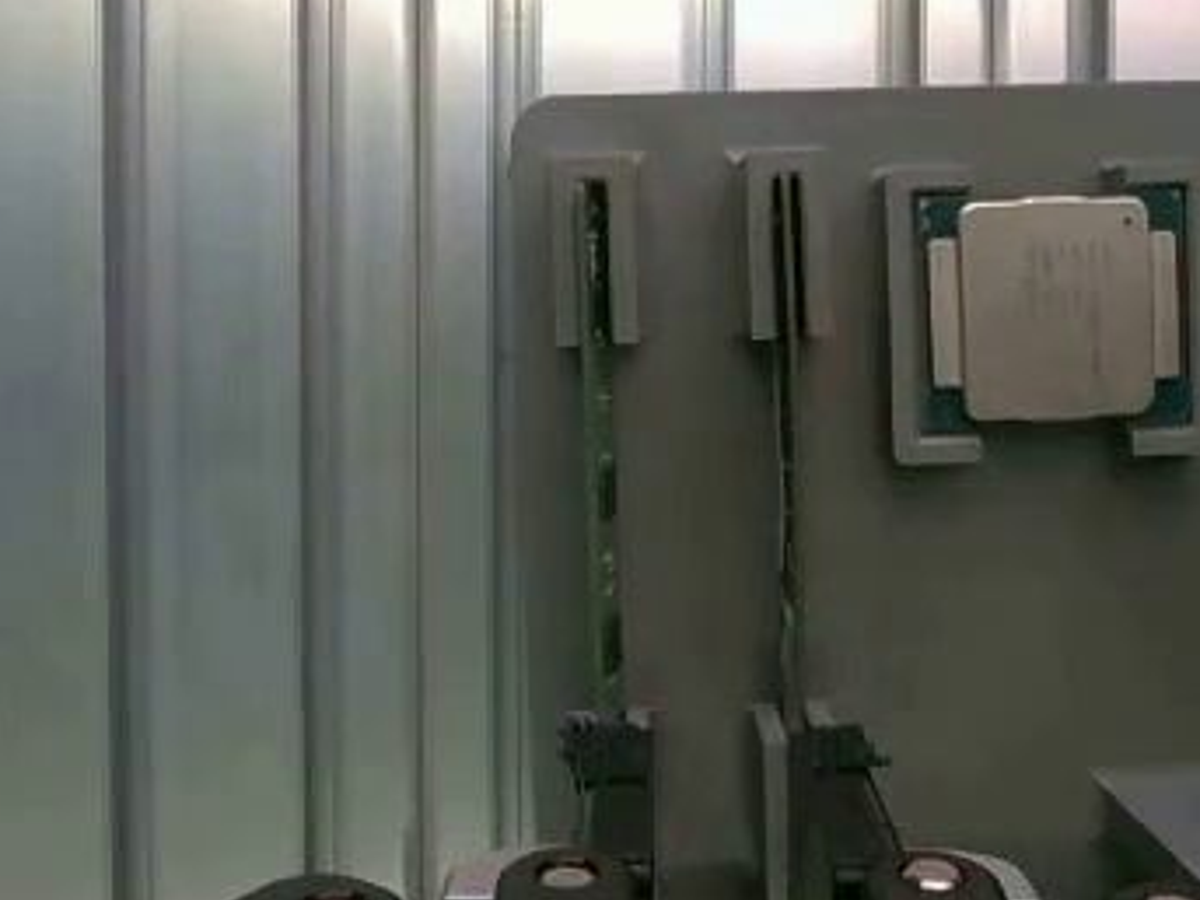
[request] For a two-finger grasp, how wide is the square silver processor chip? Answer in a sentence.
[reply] From the image, the width of the square silver processor chip is estimated at 3.7 cm.
